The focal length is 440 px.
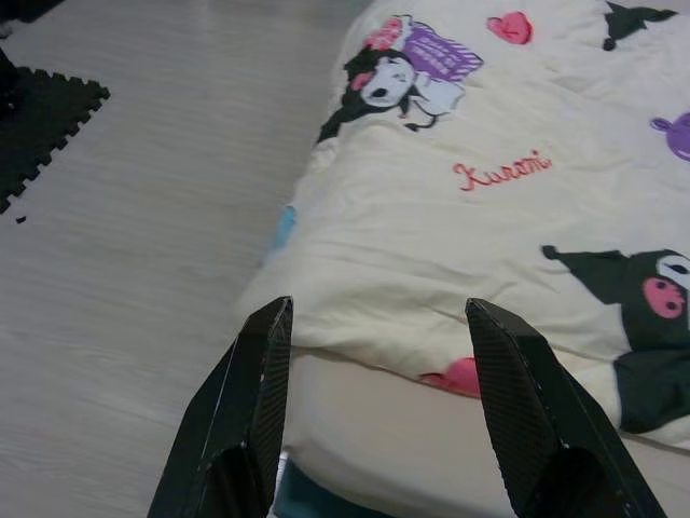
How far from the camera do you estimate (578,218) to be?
1.519 feet

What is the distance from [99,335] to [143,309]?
0.298 ft

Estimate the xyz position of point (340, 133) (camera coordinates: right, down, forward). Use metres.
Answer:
(-0.006, -0.162, 0.575)

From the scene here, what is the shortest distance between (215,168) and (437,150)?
26.33 inches

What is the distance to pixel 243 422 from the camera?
7.0cm

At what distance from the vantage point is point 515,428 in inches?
3.26

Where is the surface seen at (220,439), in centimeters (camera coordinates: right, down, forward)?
(-1.9, 2.8, 6.8)

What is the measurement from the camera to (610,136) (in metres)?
0.549

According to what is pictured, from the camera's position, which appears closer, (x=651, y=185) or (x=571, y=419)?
(x=571, y=419)

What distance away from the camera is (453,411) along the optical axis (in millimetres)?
389

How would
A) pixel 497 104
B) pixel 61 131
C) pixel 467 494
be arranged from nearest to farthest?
pixel 467 494 < pixel 497 104 < pixel 61 131

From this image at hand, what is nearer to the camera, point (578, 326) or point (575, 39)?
point (578, 326)

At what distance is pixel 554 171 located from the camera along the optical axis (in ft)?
1.659

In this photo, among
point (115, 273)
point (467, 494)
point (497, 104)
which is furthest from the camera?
point (115, 273)

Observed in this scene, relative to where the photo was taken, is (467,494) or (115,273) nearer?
(467,494)

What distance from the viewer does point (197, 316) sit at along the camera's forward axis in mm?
859

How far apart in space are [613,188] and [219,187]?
2.561 feet

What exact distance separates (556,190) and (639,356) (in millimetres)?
188

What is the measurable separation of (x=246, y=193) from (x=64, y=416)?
0.551 m

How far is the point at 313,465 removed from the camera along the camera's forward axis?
39.9cm

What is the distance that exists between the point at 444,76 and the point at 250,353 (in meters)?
0.573

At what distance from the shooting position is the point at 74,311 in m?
0.853

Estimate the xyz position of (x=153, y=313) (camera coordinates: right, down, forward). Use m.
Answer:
(-0.371, 0.108, 0.856)
